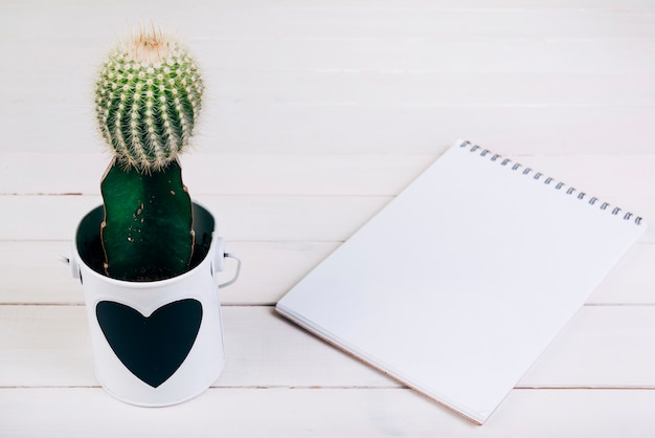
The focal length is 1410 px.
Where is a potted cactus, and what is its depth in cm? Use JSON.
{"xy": [151, 234], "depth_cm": 86.5}
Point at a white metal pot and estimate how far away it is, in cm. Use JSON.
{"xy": [154, 321], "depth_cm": 84.7}
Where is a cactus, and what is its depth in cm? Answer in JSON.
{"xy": [148, 155], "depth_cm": 81.2}
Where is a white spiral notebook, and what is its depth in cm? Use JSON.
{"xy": [465, 277], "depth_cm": 97.8}
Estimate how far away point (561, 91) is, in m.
1.205
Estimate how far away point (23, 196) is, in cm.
105.3
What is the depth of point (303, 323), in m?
0.945
